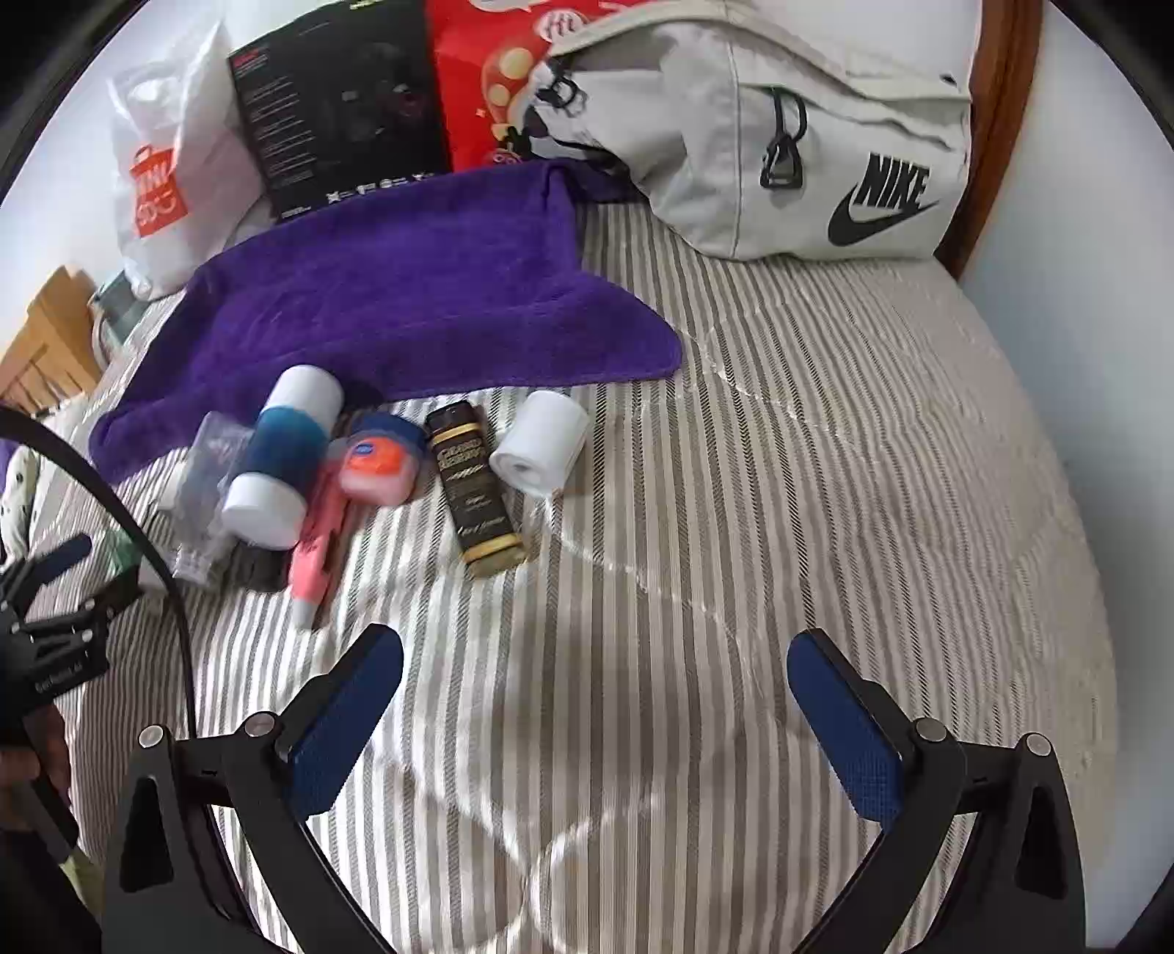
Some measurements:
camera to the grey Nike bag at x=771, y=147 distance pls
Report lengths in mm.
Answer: 184 millimetres
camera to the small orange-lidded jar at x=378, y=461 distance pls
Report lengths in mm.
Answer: 166 millimetres
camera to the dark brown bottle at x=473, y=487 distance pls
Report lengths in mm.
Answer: 169 millimetres
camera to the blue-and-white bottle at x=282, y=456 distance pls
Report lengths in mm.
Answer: 147 millimetres
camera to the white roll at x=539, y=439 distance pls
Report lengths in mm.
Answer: 162 millimetres
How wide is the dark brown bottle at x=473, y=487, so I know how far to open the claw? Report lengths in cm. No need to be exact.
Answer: 2 centimetres
